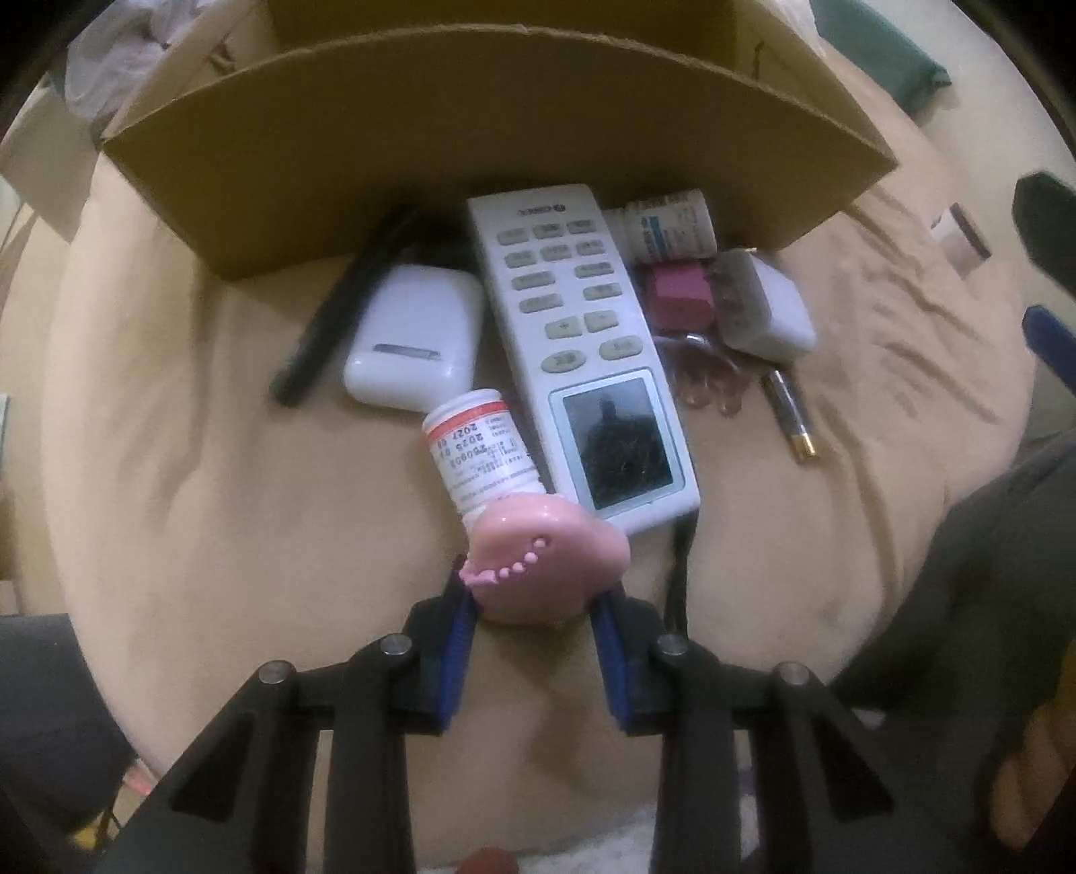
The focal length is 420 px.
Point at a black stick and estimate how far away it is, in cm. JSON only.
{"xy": [336, 316], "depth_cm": 12.4}
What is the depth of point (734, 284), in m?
0.14
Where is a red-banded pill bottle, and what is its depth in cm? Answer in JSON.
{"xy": [481, 454], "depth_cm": 11.5}
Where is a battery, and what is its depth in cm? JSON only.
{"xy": [790, 423], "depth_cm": 15.9}
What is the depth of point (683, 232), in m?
0.13
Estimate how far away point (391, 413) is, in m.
0.14
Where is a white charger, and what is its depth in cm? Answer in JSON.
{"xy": [763, 302], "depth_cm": 13.5}
